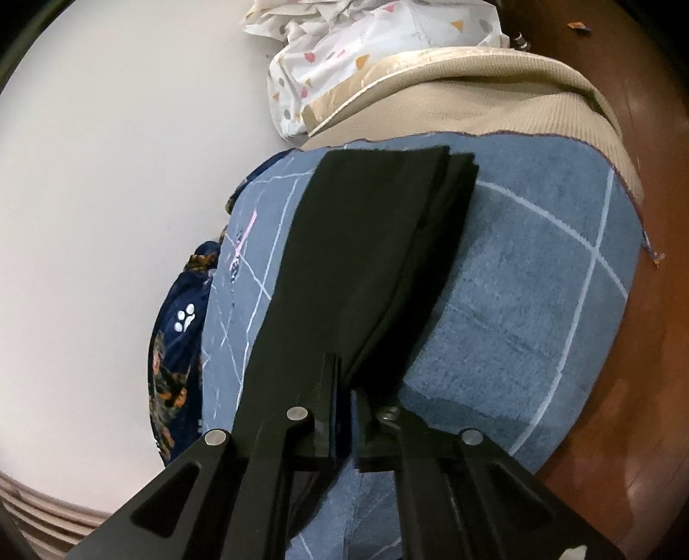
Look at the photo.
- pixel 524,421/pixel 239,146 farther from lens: Pixel 239,146
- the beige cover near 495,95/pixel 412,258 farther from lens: The beige cover near 495,95
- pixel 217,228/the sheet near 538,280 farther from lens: Pixel 217,228
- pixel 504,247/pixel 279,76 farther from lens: Pixel 279,76
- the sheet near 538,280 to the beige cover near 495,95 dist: 22.7 cm
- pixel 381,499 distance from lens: 9.1 cm
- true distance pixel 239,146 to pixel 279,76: 21.7 cm
